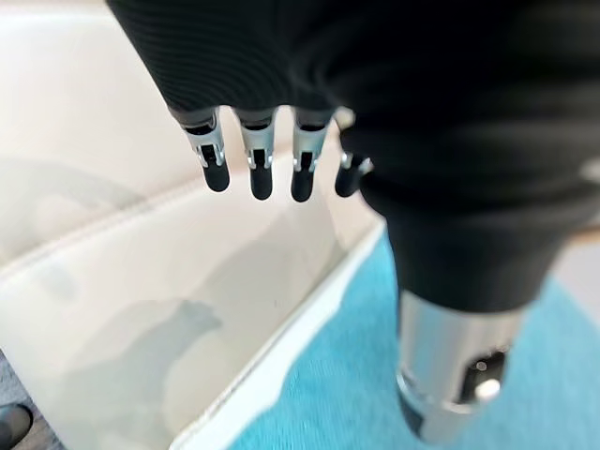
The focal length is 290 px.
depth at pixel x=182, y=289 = 9.5 in.
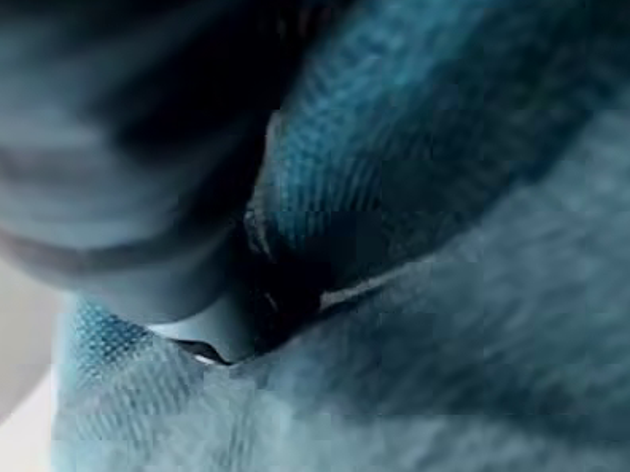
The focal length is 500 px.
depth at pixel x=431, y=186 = 2.7 in.
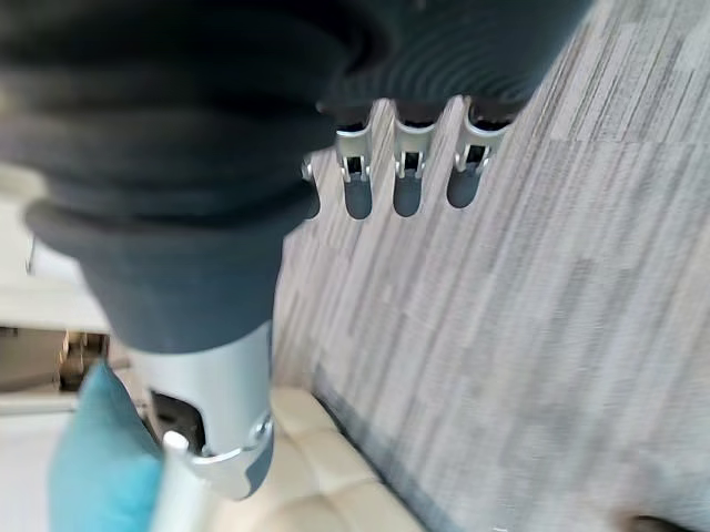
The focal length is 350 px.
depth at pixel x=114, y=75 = 1.7 in.
